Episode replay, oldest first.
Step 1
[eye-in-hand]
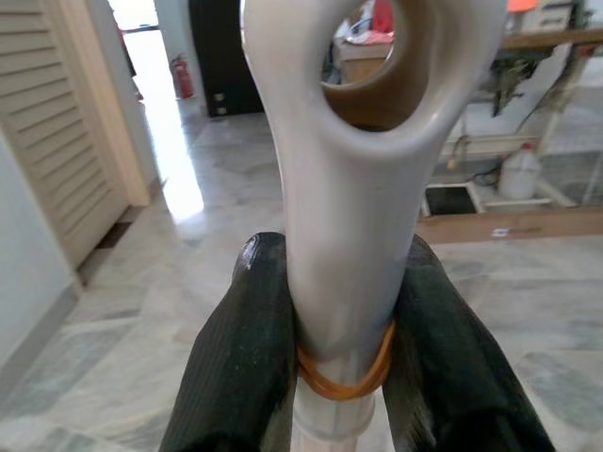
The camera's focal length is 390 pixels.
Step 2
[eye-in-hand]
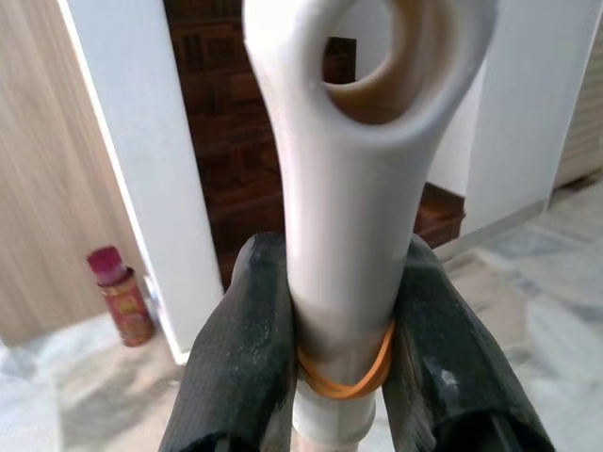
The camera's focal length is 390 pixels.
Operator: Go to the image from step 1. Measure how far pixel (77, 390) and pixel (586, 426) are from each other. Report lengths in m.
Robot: 1.241
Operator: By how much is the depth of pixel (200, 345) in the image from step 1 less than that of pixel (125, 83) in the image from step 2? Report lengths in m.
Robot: 0.621
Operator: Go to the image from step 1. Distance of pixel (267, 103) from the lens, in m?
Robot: 0.061
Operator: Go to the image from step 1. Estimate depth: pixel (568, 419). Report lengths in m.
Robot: 0.875
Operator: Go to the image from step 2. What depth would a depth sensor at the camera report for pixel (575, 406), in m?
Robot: 0.872
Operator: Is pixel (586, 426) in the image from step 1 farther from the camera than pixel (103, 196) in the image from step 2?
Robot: no
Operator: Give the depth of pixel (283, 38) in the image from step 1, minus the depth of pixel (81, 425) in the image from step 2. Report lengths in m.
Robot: -0.859
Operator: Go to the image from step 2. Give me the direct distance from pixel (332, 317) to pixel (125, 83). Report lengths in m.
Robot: 0.748
